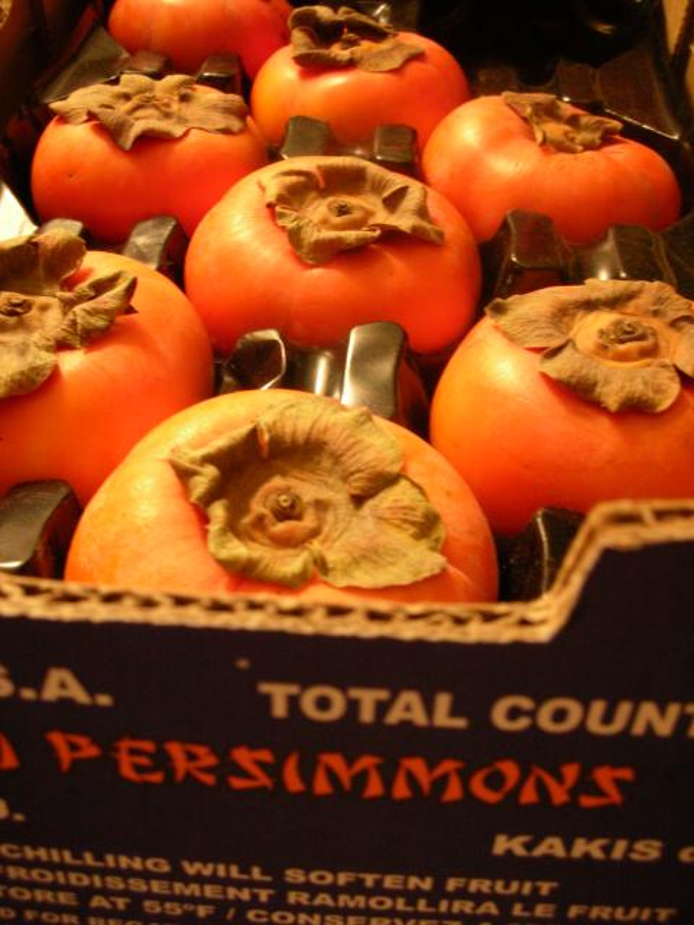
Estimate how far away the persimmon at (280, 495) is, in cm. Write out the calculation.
Edges: (75, 527), (495, 546)
Actual size ≈ 7.8 cm
Apparent size = √((495 - 75)² + (546 - 527)²) = 420 px
Focal length ≈ 930 px
Distance = focal length × actual size / apparent size = 930 × 7.8 / 420 = 17.3 cm
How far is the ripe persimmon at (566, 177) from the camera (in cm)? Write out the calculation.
Edges: (421, 168), (674, 174)
Actual size ≈ 7.9 cm
Apparent size = √((674 - 421)² + (174 - 168)²) = 253 px
Distance = focal length × actual size / apparent size = 930 × 7.9 / 253 = 29.0 cm
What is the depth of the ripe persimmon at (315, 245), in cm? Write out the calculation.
Edges: (185, 252), (480, 258)
Actual size ≈ 7.9 cm
Apparent size = √((480 - 185)² + (258 - 252)²) = 295 px
Distance = focal length × actual size / apparent size = 930 × 7.9 / 295 = 24.9 cm
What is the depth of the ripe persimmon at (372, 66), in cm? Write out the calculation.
Edges: (252, 83), (468, 84)
Actual size ≈ 7.7 cm
Apparent size = √((468 - 252)² + (84 - 83)²) = 216 px
Distance = focal length × actual size / apparent size = 930 × 7.7 / 216 = 33.2 cm
